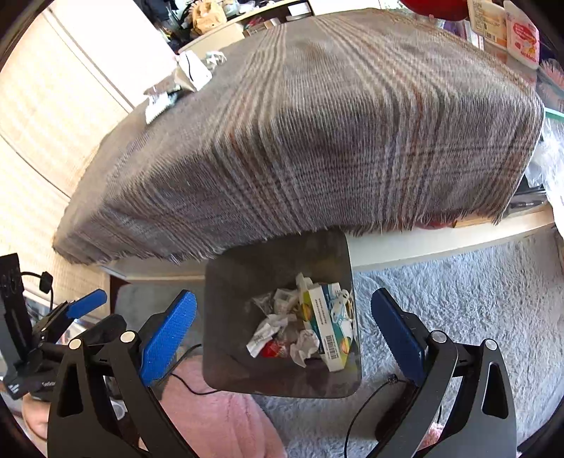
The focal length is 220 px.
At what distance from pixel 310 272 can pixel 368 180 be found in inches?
8.41

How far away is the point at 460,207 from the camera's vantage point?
0.172 meters

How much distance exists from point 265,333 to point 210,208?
0.237 meters

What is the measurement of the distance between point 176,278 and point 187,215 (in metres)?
0.439

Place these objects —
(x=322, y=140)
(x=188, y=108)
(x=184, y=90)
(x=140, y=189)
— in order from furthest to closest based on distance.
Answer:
(x=184, y=90) > (x=188, y=108) > (x=140, y=189) > (x=322, y=140)

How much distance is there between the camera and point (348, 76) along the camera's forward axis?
0.118 metres

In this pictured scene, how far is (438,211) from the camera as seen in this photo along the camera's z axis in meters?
0.186

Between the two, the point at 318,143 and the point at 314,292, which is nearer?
the point at 318,143

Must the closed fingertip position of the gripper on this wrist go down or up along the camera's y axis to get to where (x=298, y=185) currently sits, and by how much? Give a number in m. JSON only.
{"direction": "up", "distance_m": 0.074}

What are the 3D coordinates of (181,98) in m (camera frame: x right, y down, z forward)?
(-0.151, -0.202, 0.257)

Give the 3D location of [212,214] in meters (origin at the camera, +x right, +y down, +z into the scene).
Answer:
(-0.069, -0.018, 0.208)

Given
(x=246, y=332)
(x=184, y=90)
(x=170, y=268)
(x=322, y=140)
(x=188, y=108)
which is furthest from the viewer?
(x=170, y=268)

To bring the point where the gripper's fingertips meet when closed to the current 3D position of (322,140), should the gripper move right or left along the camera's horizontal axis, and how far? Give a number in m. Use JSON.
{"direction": "right", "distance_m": 0.025}

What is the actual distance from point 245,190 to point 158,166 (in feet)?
0.273

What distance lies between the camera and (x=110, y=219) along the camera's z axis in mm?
220

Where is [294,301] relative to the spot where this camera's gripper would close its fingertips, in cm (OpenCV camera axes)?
(2.2, 8.1, 22.9)

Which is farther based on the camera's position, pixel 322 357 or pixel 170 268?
pixel 170 268

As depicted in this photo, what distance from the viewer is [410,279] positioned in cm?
38.7

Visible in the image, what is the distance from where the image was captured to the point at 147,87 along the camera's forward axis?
0.711m

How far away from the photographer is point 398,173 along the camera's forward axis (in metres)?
0.147

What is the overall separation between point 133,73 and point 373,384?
1.369 metres

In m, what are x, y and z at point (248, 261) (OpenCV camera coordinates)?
(-0.054, 0.049, 0.354)

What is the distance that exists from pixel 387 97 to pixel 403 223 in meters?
0.150

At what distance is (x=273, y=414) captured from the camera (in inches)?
13.92

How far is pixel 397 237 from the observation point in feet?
1.250

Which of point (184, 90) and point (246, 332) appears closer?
point (184, 90)

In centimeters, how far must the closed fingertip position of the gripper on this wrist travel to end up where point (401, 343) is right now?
7.6
